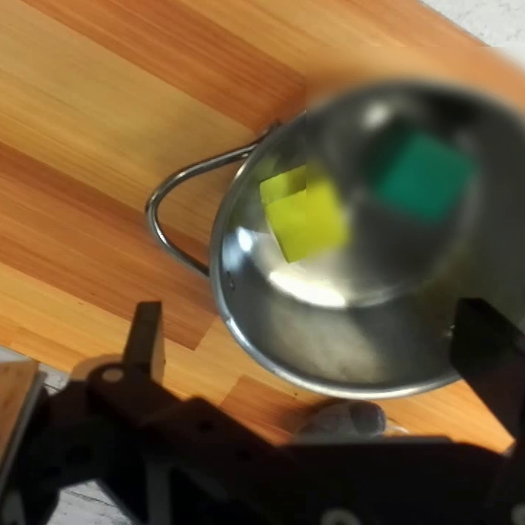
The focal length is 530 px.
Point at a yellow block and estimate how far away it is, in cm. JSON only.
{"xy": [312, 219], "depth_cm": 22.3}
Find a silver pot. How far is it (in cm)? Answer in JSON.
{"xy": [356, 349], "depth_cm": 22.8}
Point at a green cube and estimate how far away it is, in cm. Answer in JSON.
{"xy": [428, 175], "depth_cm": 22.6}
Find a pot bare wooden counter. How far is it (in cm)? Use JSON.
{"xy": [12, 160], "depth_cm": 25.1}
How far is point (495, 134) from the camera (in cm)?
19.6
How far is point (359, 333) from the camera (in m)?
0.236
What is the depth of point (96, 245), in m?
0.270
